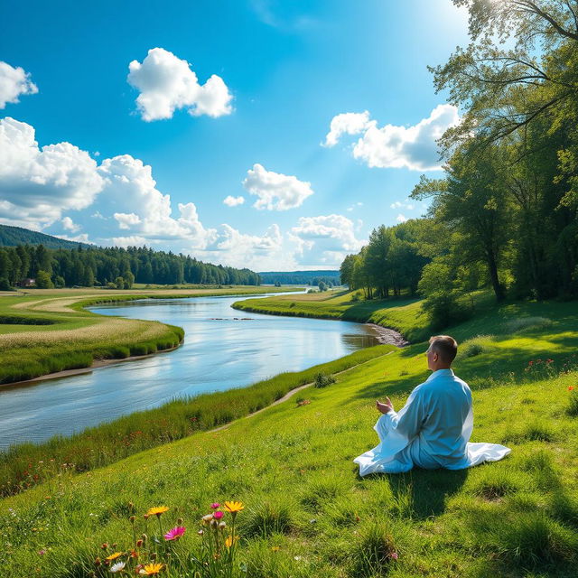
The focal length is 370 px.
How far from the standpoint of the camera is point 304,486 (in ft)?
18.4

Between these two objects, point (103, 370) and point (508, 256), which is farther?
point (508, 256)

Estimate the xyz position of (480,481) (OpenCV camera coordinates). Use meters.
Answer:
(2.59, 2.62, 5.07)

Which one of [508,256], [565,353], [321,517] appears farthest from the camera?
[508,256]

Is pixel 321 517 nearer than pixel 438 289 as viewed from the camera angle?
Yes

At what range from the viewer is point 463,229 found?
3866 cm

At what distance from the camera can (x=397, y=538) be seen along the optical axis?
13.1 ft

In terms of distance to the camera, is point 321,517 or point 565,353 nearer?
point 321,517

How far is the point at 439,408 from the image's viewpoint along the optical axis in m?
5.32

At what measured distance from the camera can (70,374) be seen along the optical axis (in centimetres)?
3228

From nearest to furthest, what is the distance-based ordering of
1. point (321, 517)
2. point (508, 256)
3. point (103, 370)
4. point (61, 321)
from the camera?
point (321, 517) < point (103, 370) < point (508, 256) < point (61, 321)

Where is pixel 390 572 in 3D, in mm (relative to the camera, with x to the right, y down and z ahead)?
(964, 2687, 3545)

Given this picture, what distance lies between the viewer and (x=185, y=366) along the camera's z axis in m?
35.0

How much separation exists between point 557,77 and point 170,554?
21.5 meters

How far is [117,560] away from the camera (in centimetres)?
363

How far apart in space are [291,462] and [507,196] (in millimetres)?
38924

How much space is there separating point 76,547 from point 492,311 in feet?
132

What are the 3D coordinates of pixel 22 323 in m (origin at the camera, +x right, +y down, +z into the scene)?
(-37.60, 4.90, 52.62)

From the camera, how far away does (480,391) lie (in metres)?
11.6

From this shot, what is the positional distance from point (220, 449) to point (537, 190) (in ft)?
126

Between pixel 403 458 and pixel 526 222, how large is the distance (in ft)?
119

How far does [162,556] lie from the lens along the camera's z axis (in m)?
3.25

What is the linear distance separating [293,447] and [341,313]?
71454 millimetres
